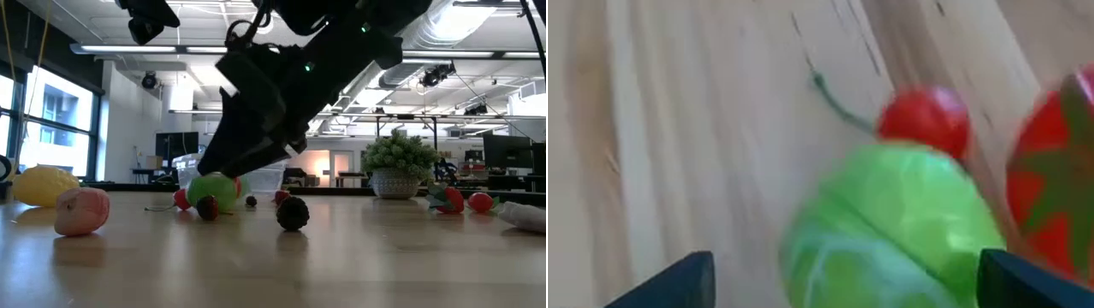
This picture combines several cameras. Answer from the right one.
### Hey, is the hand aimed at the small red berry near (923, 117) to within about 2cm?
no

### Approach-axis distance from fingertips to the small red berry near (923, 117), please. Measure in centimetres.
approx. 4.5cm

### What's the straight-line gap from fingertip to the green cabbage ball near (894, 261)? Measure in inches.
approx. 0.4in

